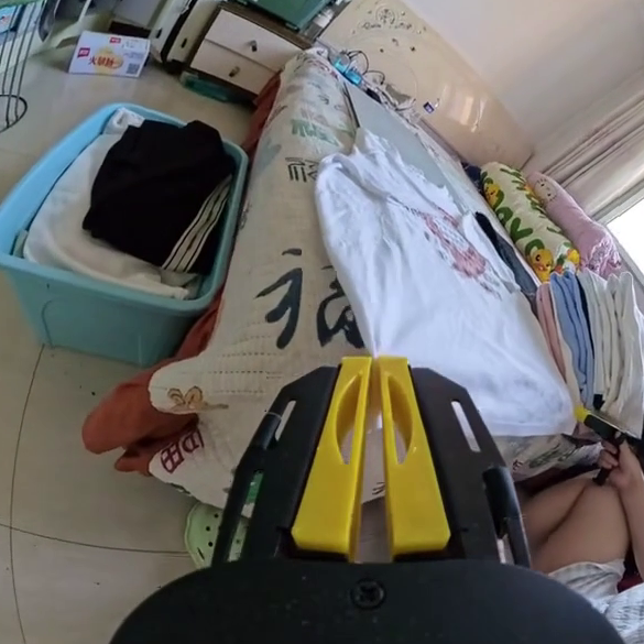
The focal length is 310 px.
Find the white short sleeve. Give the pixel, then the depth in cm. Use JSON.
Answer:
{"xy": [427, 287], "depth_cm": 38.3}

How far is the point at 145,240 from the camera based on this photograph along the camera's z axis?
19.91 inches

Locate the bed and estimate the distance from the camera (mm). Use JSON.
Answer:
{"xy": [284, 296], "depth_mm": 285}

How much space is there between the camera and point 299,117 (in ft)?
2.067

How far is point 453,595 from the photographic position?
3.7 cm

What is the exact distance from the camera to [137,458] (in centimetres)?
37.4

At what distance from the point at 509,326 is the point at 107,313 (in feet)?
2.277

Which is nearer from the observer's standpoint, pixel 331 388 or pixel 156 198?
pixel 331 388

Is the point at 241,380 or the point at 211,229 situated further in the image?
the point at 211,229

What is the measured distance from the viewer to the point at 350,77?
1493mm

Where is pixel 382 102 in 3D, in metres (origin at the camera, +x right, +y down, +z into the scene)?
(0.310, -1.332, 1.589)

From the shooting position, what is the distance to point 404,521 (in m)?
0.058

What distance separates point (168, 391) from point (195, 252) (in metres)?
0.369

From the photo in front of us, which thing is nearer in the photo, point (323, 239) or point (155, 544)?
point (323, 239)

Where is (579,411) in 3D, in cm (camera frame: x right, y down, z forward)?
(58.8, 19.8, 52.6)

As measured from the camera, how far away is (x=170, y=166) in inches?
21.97

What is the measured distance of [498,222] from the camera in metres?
1.568

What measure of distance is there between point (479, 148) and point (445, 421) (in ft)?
10.265

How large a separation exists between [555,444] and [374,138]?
913mm
